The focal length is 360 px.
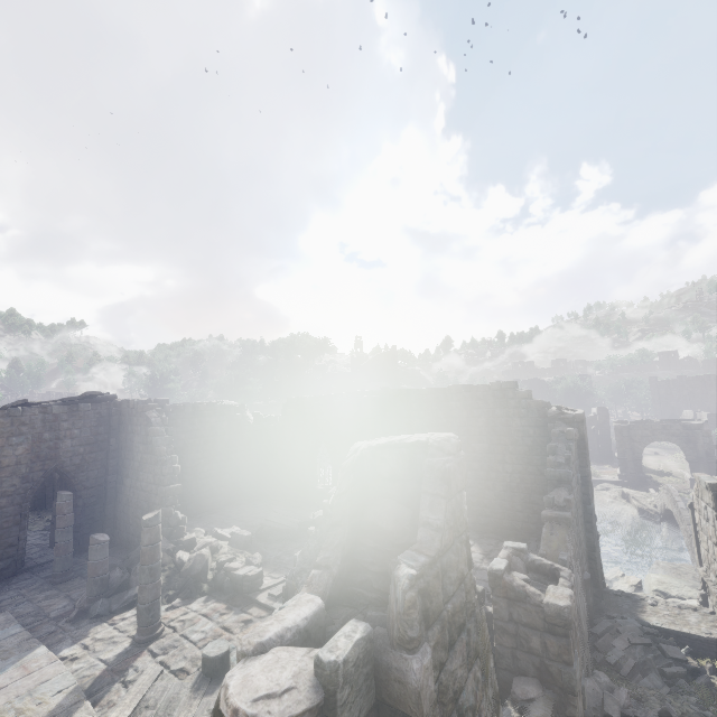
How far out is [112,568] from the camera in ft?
48.1

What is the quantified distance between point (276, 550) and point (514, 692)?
1174 cm

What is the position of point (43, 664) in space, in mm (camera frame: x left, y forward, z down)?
(7684, 8734, 7465)

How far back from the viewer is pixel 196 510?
21.6 metres

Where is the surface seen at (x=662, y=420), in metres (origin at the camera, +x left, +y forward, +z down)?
(-32.27, 38.03, 6.60)

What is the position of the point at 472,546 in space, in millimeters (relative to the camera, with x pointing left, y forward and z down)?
(-4852, 15297, 8007)

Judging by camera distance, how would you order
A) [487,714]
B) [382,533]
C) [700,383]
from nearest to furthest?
[382,533] → [487,714] → [700,383]

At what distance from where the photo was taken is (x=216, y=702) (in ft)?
6.66

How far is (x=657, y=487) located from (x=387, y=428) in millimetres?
33190

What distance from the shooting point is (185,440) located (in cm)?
2144

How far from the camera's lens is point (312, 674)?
7.00 ft

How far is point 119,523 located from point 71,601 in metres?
5.13

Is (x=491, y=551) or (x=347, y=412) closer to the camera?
(x=491, y=551)

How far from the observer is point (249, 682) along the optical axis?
1980 mm

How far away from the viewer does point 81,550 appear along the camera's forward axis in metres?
16.8

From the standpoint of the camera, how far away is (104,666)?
9.04 m

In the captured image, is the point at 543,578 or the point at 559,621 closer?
the point at 559,621

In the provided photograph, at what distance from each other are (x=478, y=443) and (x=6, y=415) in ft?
69.0

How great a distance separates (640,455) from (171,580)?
43298 mm

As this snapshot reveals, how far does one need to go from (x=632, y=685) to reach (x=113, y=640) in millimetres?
14667

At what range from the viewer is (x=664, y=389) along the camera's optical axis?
253ft

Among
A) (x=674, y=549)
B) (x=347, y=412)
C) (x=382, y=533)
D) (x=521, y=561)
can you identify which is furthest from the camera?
(x=674, y=549)

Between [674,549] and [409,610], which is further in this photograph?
[674,549]
